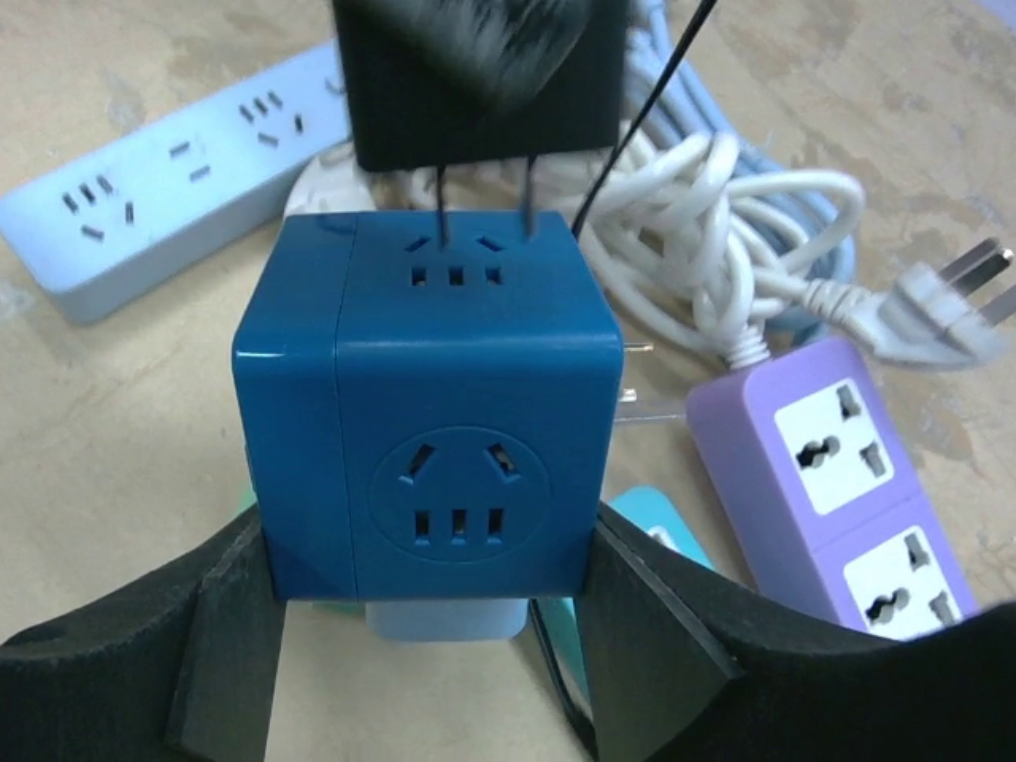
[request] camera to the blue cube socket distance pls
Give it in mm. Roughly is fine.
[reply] Estimated at 103 millimeters.
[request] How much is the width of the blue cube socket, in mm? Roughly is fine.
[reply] 57 millimeters
